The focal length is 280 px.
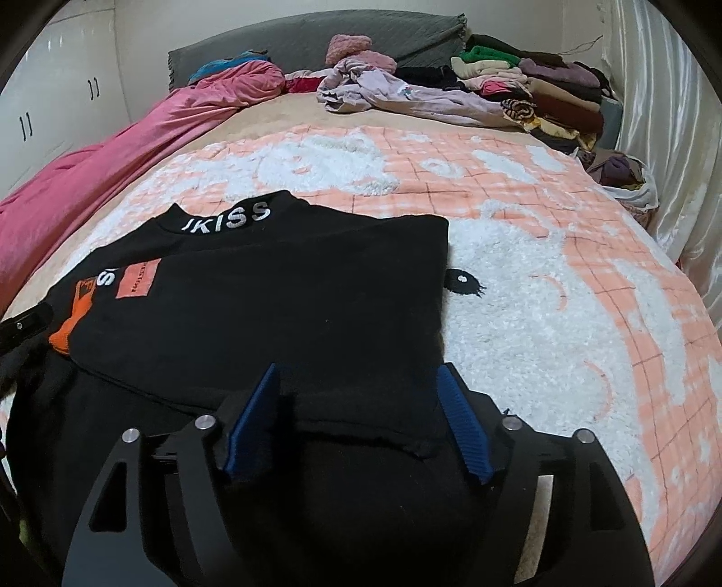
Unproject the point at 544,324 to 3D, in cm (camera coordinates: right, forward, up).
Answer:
(12.8, 15.9, -1.9)

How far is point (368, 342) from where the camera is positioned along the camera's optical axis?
14.7 centimetres

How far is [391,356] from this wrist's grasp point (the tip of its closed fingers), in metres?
0.019

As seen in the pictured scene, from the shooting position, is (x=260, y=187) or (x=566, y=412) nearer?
(x=566, y=412)

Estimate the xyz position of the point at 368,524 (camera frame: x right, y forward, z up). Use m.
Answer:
(0.004, 0.087, -0.096)

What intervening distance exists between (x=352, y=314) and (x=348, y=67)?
3.391 feet

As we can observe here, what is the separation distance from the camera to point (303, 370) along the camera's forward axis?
0.451 feet

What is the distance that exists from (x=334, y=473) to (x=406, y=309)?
0.097 m

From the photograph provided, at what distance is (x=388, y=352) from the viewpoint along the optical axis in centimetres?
14.2

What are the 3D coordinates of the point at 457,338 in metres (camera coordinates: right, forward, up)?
(0.061, 0.162, -0.025)

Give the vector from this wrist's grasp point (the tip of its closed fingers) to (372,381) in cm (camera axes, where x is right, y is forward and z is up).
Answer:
(0.5, 0.2, -0.5)

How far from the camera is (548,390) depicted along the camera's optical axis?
12.6cm

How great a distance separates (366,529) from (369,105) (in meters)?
0.876

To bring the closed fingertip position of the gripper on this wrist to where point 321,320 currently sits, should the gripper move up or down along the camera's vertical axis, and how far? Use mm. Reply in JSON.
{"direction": "up", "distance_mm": 23}

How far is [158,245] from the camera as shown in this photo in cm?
21.2

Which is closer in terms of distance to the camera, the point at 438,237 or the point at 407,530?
the point at 407,530

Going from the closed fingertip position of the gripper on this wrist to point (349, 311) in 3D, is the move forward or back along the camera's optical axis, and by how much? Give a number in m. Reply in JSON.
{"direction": "forward", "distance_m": 0.032}

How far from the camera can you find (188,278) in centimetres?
18.5

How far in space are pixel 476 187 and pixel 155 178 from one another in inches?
23.81

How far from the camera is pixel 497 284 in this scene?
0.189 meters

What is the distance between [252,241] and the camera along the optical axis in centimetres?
20.9

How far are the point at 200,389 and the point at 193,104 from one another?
1.043m

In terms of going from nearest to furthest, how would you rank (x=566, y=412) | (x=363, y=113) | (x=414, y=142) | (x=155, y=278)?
1. (x=566, y=412)
2. (x=155, y=278)
3. (x=414, y=142)
4. (x=363, y=113)

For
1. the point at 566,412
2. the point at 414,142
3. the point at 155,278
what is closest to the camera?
the point at 566,412

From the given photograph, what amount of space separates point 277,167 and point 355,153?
0.381ft

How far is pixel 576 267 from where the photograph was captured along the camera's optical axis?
0.647 ft

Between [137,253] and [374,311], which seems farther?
[137,253]
